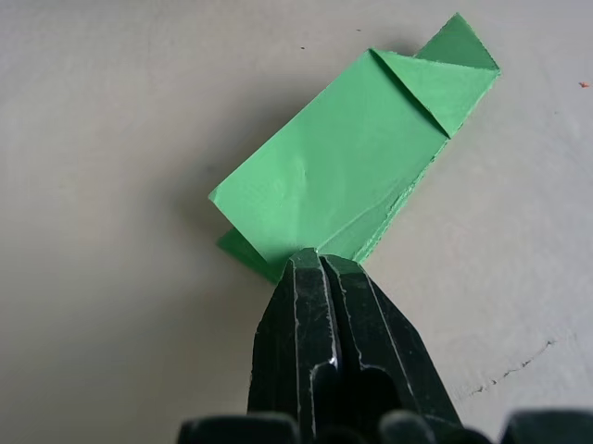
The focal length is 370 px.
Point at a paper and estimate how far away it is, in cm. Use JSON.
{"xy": [324, 187], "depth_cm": 11.3}
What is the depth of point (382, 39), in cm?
16.9
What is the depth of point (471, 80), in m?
0.132
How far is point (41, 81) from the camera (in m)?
0.141
